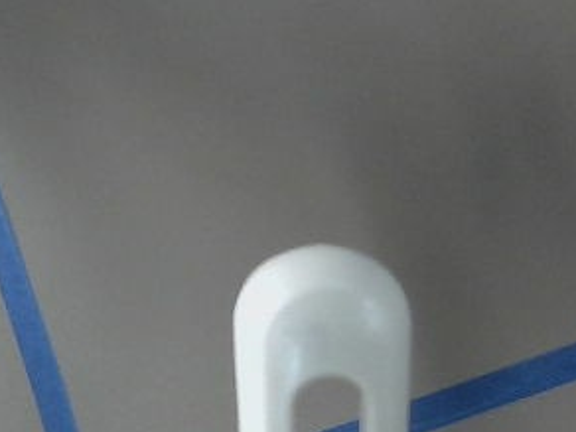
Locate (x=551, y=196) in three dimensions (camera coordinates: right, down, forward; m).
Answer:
(0.076, -0.005, 0.268)

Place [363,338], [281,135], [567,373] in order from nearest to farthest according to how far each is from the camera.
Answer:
[363,338] < [567,373] < [281,135]

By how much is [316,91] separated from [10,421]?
0.14 m

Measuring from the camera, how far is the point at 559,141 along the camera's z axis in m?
0.27

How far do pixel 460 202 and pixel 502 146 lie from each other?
0.066 ft

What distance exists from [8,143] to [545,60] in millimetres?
166

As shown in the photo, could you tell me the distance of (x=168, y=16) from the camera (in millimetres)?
290

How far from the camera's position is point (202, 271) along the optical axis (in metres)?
0.28

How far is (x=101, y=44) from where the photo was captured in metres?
0.29

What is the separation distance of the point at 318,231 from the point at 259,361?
0.14 metres

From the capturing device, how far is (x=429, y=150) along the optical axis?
27.4 centimetres

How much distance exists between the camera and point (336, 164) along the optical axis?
27.6 centimetres

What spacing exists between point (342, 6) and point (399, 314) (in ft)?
0.54

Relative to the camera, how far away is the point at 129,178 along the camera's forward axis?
0.28 metres

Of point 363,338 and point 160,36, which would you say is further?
point 160,36

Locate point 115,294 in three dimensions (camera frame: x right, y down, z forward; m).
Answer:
(-0.053, 0.024, 0.277)

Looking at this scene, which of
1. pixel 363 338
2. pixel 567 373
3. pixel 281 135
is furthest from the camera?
pixel 281 135

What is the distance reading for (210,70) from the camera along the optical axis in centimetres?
28.6

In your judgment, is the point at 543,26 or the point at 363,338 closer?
the point at 363,338

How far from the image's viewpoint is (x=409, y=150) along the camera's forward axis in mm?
275

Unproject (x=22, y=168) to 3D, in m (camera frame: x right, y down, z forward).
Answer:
(-0.084, -0.015, 0.287)

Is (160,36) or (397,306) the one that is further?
(160,36)

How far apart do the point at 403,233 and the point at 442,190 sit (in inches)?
0.67
